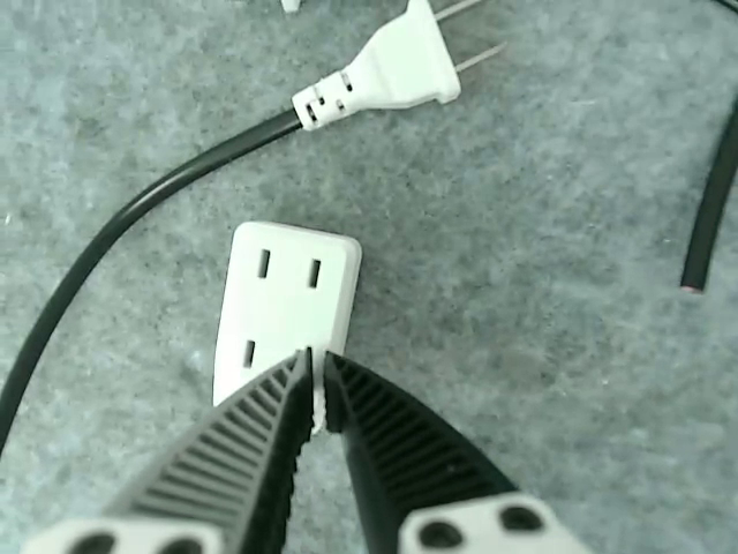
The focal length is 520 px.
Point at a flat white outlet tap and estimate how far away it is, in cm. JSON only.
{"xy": [281, 301], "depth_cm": 12.2}
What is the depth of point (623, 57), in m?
0.13
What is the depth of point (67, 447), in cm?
15.1
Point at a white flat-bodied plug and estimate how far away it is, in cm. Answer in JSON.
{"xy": [390, 70], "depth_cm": 12.4}
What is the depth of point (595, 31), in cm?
13.0
